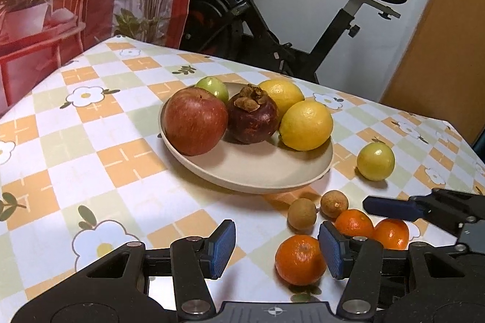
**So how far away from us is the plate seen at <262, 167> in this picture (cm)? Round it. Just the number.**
27

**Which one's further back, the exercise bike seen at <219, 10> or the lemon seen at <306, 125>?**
exercise bike

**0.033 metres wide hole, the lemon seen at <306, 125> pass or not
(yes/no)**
no

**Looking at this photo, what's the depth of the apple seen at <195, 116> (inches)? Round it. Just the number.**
9

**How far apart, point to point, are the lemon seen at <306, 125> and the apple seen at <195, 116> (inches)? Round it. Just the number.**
5

